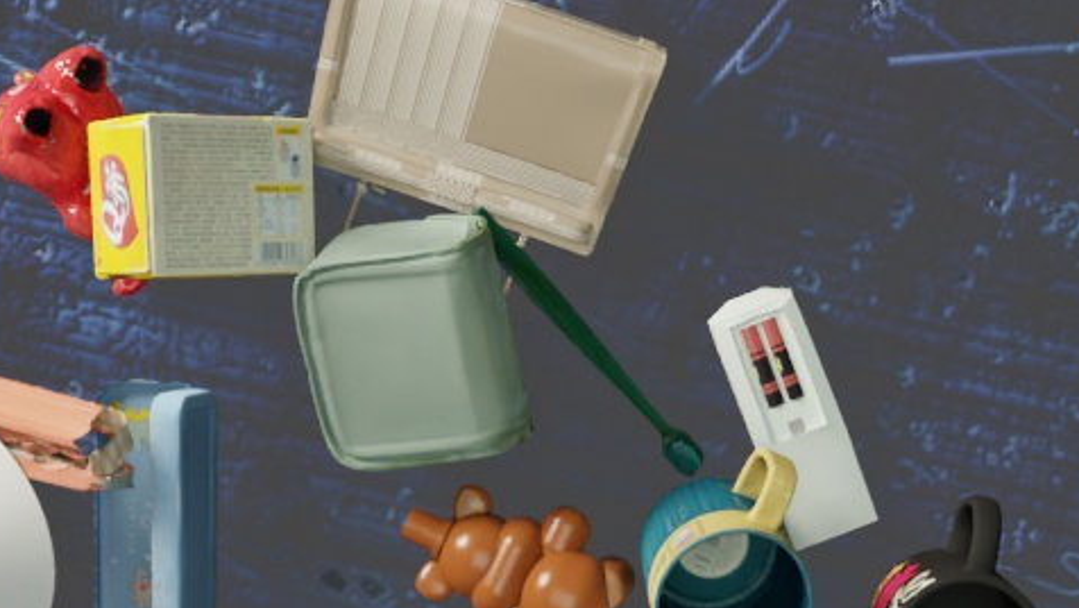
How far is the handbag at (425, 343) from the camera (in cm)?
111.1
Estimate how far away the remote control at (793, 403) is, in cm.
114.3
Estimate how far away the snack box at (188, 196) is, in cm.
109.9
